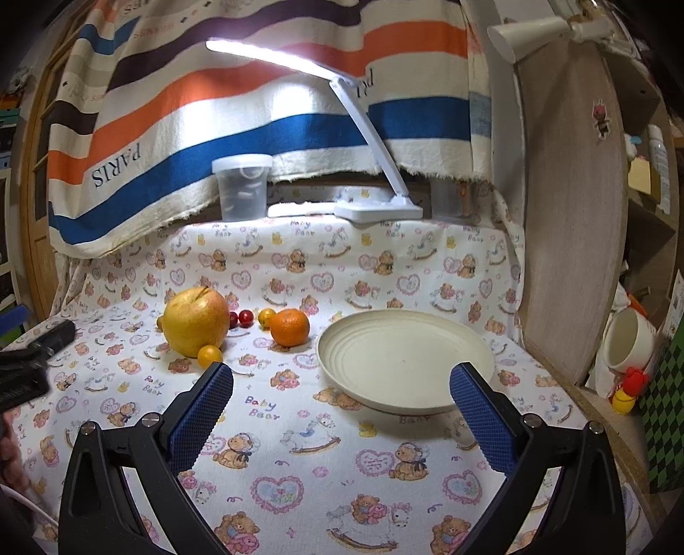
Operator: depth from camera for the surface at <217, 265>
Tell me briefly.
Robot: The distance between the lens and the surface at <217, 265> is 39.7cm.
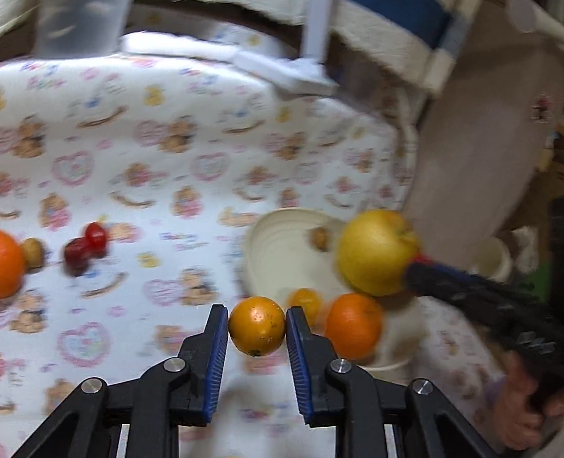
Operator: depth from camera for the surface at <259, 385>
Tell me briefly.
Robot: The distance between the lens and the surface at <259, 385> is 16.1cm.
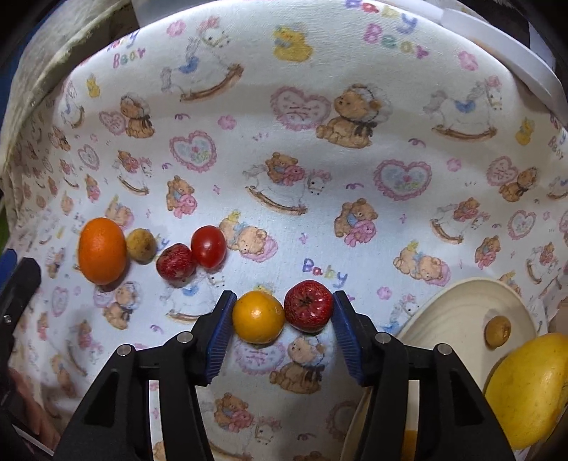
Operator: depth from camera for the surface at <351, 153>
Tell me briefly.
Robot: The distance between the lens and the surface at <351, 153> is 10.7cm.
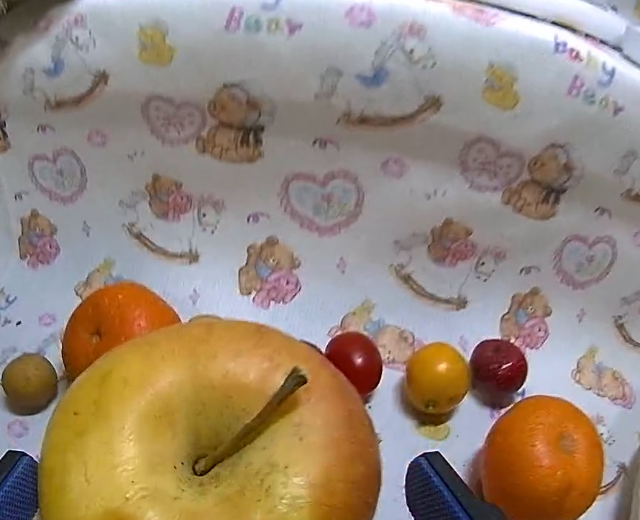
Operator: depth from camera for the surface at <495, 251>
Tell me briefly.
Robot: The distance between the lens and the surface at <495, 251> is 19.6cm.
